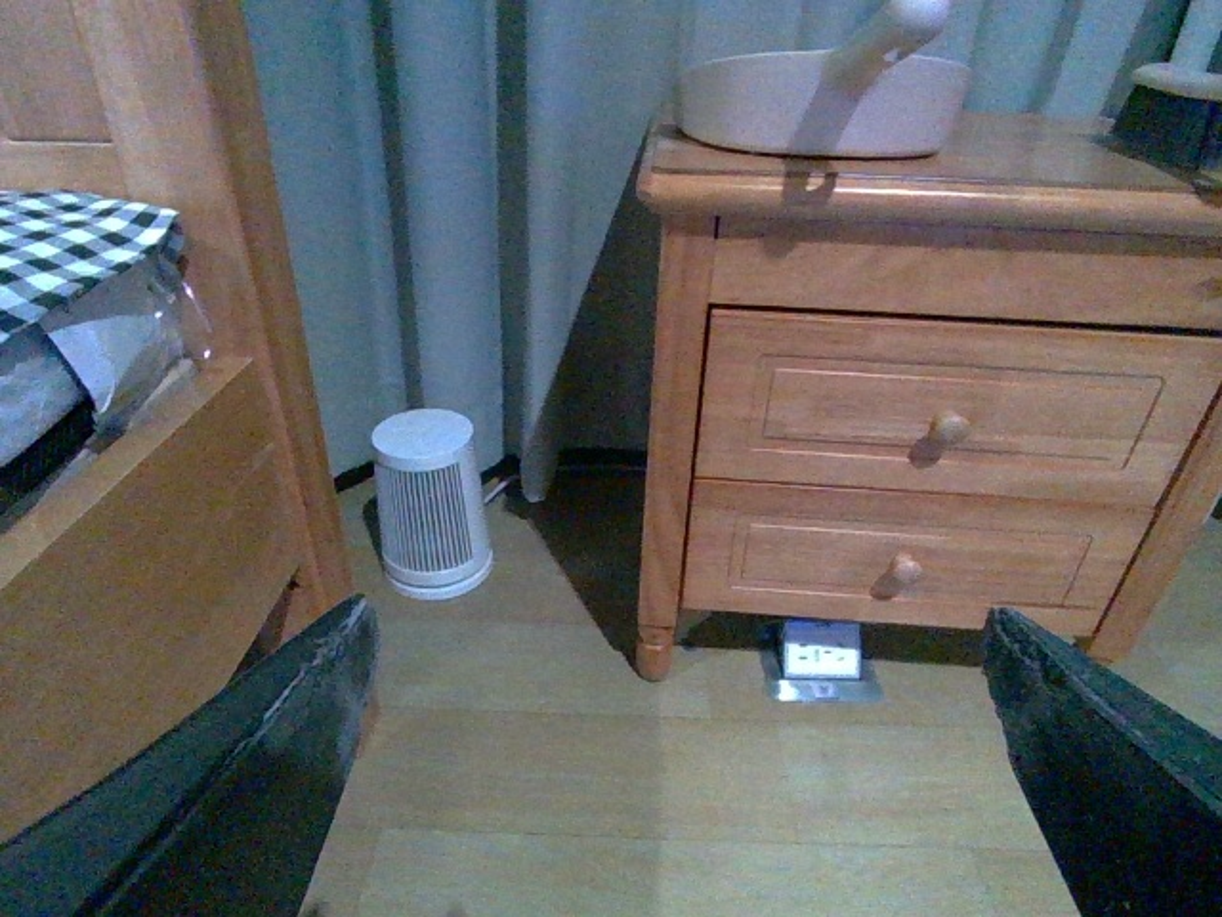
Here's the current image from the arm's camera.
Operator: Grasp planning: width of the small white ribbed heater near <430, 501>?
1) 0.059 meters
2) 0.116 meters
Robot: 2
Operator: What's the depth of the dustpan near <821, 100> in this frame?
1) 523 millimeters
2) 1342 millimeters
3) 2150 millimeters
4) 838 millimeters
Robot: 1
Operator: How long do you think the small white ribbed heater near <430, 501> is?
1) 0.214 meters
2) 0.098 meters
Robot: 1
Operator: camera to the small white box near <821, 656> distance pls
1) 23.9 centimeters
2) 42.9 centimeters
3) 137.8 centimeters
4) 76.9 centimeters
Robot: 4
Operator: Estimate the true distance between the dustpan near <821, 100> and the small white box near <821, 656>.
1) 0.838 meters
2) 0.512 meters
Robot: 2
